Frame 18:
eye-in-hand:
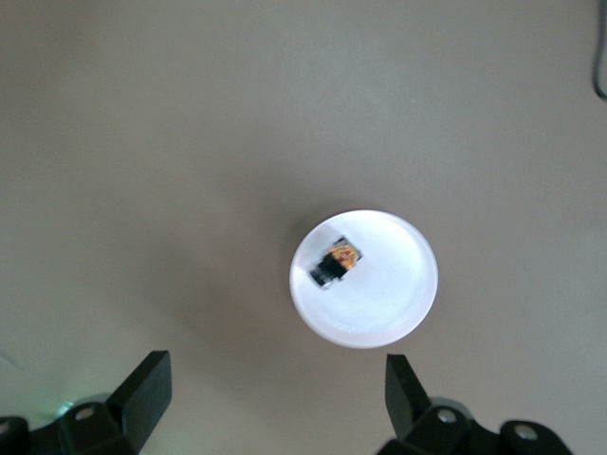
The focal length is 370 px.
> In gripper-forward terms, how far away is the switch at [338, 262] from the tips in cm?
Around 28.7 centimetres.
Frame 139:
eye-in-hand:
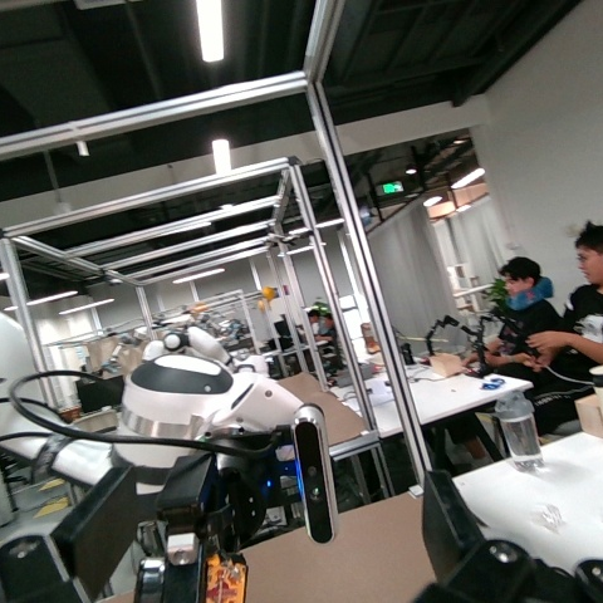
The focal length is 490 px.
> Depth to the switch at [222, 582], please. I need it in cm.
Around 32.4 centimetres.
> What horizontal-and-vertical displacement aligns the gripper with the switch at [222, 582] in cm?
Left by 5.1 centimetres, down by 14.5 centimetres.
